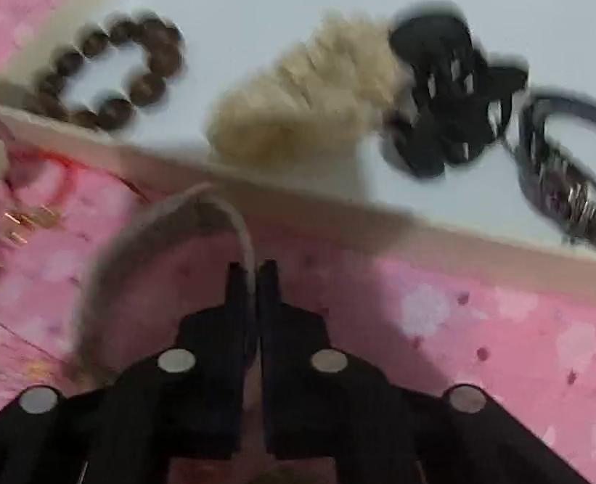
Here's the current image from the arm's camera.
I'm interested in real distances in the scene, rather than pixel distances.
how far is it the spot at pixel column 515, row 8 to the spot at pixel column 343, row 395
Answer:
0.20 m
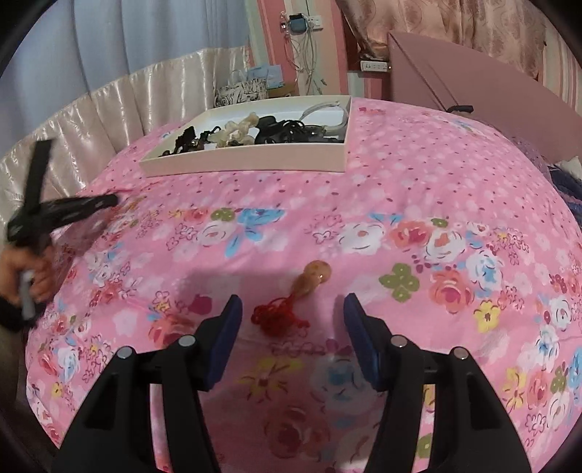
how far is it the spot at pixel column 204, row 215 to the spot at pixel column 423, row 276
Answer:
0.20 m
